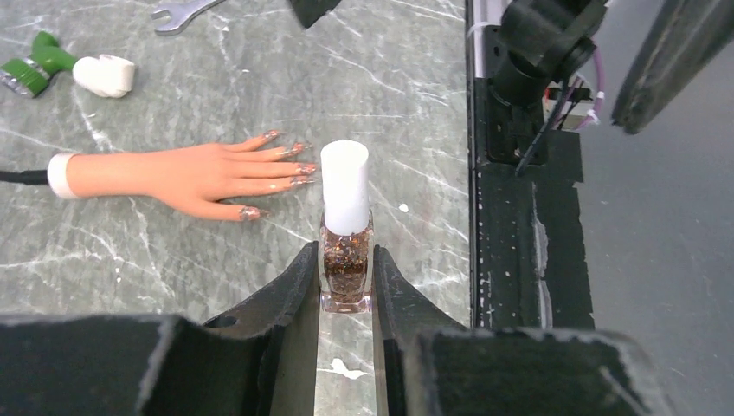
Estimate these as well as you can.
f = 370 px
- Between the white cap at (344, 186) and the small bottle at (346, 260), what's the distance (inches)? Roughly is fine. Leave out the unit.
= 1
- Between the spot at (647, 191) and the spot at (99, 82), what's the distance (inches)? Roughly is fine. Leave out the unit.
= 25
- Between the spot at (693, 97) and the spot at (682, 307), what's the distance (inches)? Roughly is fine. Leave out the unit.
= 11
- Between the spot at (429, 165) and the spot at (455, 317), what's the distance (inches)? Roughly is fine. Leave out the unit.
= 7
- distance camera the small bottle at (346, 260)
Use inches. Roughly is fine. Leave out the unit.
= 5
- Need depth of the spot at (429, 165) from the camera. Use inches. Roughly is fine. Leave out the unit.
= 17
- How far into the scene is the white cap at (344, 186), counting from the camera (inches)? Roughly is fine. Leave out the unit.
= 5
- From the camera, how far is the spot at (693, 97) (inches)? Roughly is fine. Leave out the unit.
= 19
